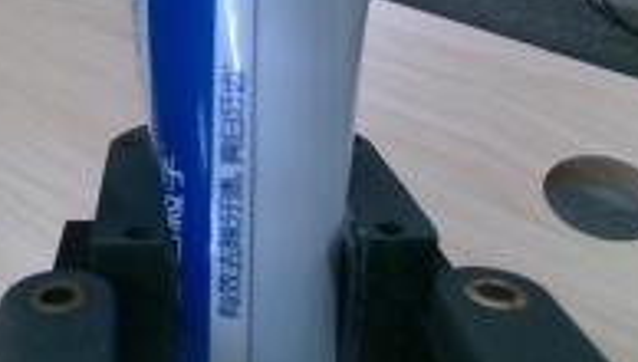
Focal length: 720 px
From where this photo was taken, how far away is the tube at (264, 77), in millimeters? Maybe 77 mm.
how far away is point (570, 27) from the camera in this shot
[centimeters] 144 cm or so.
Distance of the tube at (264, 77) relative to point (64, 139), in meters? approx 0.33 m
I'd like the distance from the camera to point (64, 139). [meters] Around 0.38 m.
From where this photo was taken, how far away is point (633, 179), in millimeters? Roughly 367 mm.
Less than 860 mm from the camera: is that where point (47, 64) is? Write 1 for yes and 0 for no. 1
